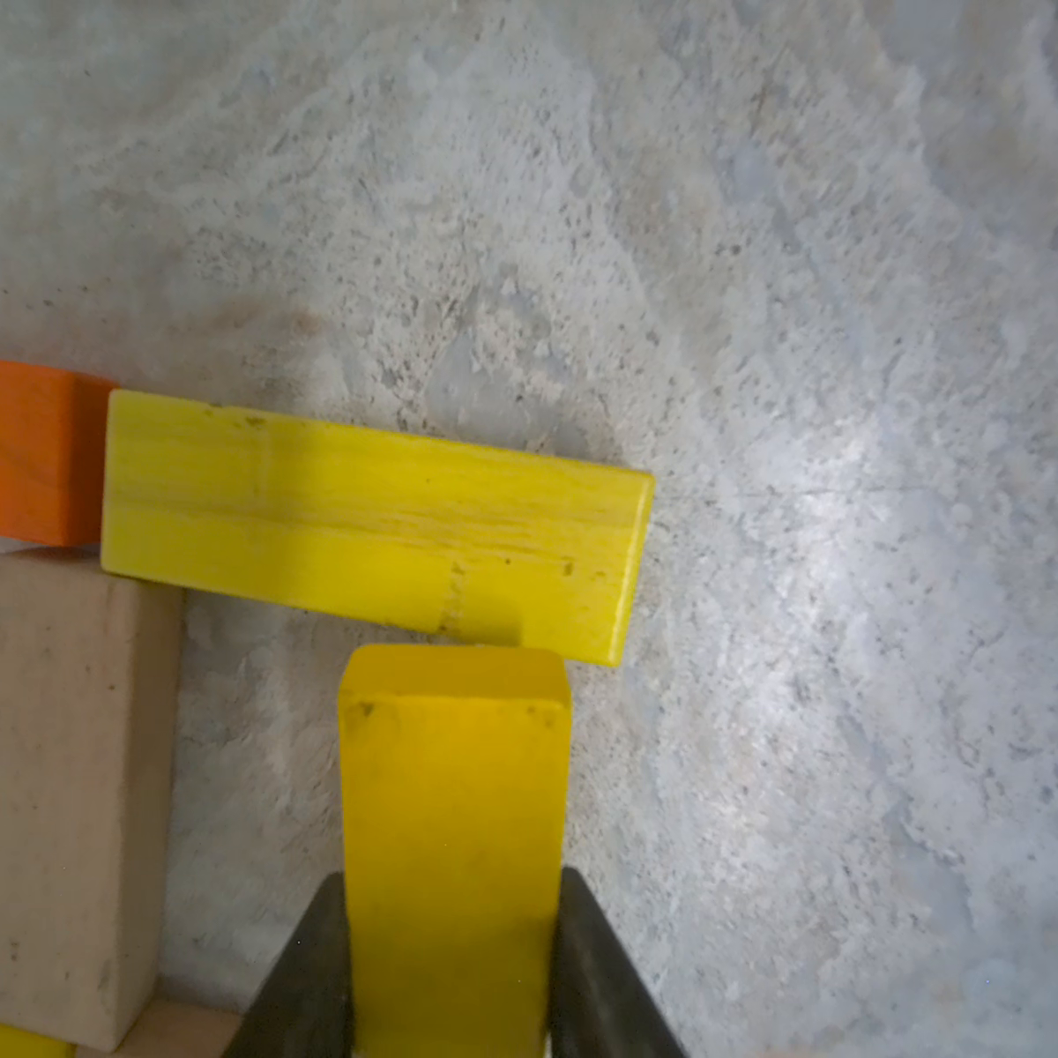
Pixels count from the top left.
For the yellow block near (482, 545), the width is 2.8 cm.
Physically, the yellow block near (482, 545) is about 8.5 cm in length.
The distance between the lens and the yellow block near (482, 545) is 9.0 cm.
